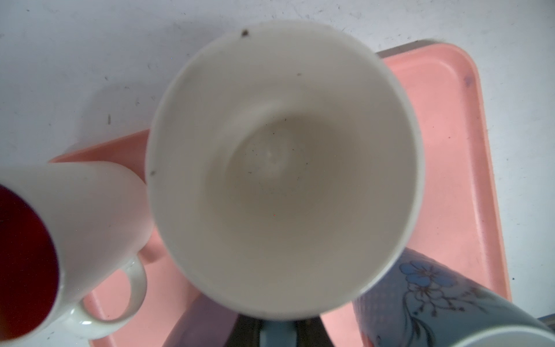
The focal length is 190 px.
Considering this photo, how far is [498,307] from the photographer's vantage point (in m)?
0.09

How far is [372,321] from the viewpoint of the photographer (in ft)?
0.37

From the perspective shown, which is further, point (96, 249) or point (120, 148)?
point (120, 148)

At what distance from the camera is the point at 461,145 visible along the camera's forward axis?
6.92 inches

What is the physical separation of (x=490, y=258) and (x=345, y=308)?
0.14 meters

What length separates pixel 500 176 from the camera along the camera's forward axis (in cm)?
18.3

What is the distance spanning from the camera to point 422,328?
8.9 cm

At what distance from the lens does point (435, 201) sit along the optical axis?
0.593 feet

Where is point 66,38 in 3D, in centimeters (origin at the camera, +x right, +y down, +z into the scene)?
(-17.5, -10.2, 16.2)

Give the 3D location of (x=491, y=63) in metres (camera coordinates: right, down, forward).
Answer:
(0.192, -0.088, 0.172)

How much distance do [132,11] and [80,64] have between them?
0.06 metres

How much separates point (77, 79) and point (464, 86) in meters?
0.33

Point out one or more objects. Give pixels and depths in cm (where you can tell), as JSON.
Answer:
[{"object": "pink tray", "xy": [450, 150], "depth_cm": 17.6}, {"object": "light blue cup", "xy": [282, 168]}]

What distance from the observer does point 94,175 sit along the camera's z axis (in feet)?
0.44

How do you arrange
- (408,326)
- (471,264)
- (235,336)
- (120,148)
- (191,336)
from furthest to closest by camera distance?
1. (471,264)
2. (120,148)
3. (191,336)
4. (408,326)
5. (235,336)

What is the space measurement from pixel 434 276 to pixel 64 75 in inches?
11.95

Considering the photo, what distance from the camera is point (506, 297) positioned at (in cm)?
18.3

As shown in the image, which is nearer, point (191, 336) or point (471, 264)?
point (191, 336)
